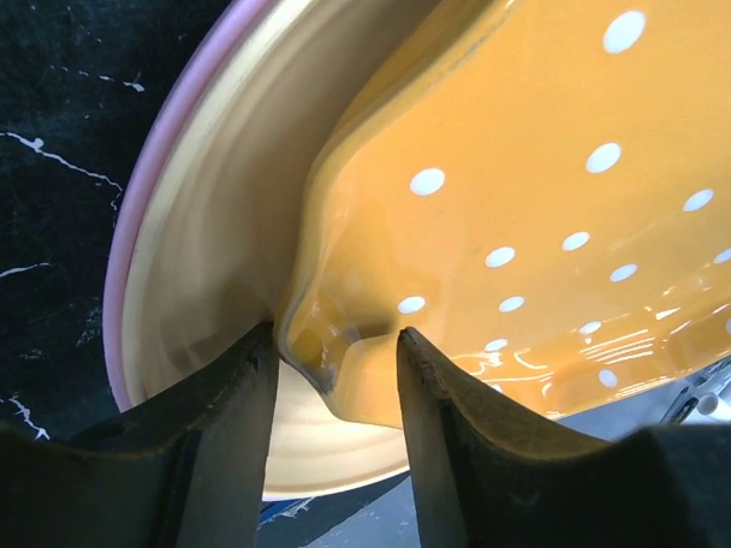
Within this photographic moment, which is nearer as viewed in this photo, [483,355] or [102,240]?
[102,240]

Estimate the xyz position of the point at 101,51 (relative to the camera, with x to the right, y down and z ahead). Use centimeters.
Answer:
(-4.8, -4.1, 9.2)

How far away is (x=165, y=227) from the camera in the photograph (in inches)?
3.94

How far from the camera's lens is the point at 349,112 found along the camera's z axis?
0.096 m

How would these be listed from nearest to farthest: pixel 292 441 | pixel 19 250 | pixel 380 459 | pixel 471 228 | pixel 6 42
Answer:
pixel 6 42, pixel 19 250, pixel 471 228, pixel 292 441, pixel 380 459

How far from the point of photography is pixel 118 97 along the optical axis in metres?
0.098

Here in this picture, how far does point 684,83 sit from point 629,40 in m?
0.023

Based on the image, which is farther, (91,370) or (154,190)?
(91,370)

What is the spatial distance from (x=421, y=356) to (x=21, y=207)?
8.8 cm

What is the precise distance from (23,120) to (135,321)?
0.044 metres

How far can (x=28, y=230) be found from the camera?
102 millimetres

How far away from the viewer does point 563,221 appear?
0.139 m

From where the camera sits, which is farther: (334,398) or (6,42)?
(334,398)

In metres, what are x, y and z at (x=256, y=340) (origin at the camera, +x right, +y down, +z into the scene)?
(-0.026, 0.016, 0.124)

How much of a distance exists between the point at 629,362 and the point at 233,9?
0.603 ft

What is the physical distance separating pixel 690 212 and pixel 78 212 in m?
0.160

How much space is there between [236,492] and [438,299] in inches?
3.16

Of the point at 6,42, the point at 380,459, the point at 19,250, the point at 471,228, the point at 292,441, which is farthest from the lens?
the point at 380,459

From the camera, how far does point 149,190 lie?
0.091 m

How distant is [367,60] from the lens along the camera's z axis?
0.329 feet

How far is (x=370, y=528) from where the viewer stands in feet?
1.045

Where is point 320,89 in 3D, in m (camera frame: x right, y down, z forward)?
(-0.009, -0.036, 0.101)

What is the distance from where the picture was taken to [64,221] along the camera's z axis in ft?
0.346
